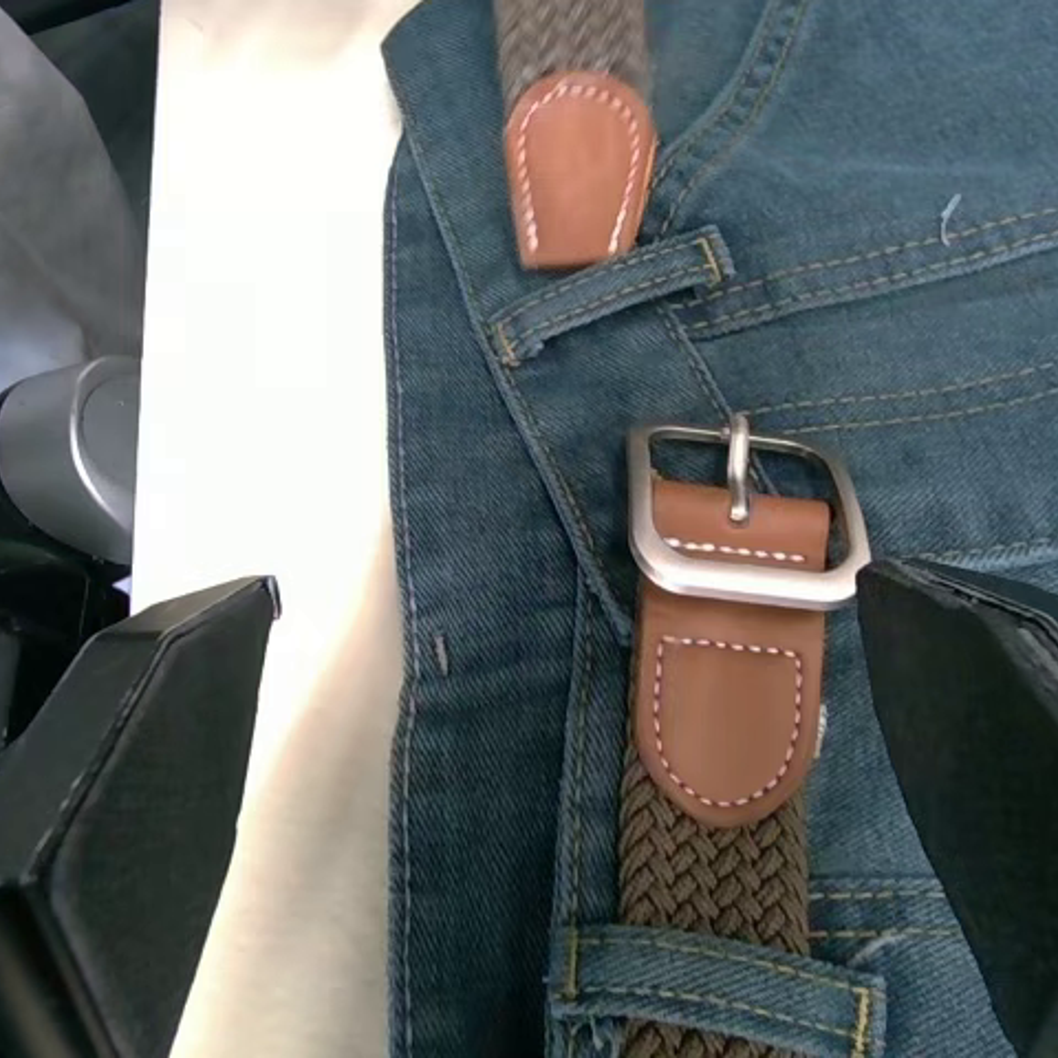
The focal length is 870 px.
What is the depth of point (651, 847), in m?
0.128
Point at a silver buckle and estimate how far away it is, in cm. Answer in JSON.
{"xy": [765, 585], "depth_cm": 13.2}
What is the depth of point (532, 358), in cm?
17.0
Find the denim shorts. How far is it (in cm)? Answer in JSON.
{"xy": [942, 243], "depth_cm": 16.9}
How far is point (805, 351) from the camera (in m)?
0.165
